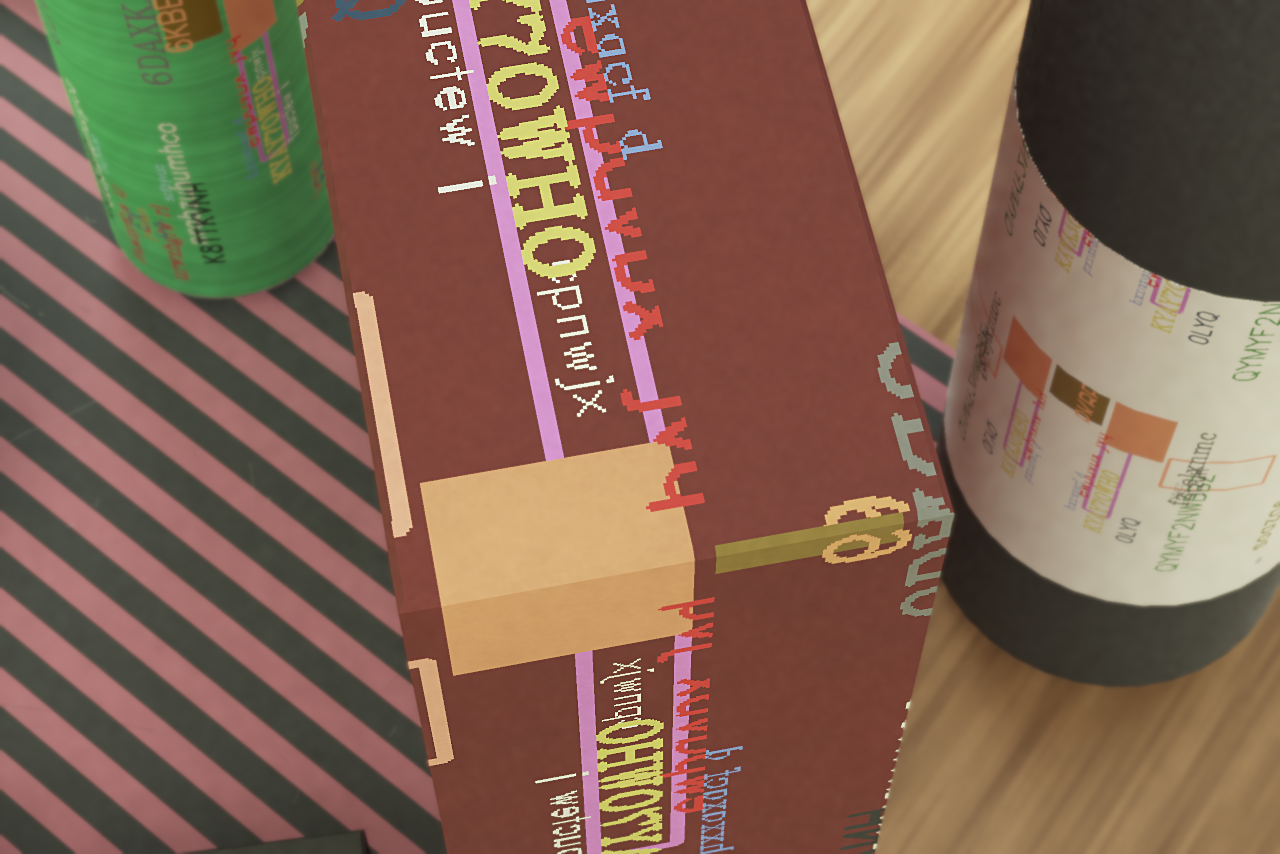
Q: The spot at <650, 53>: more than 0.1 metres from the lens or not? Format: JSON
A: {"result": true}
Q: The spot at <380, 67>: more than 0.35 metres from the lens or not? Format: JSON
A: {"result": false}
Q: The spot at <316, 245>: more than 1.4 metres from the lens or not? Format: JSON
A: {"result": false}
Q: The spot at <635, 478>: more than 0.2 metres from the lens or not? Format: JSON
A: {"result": true}
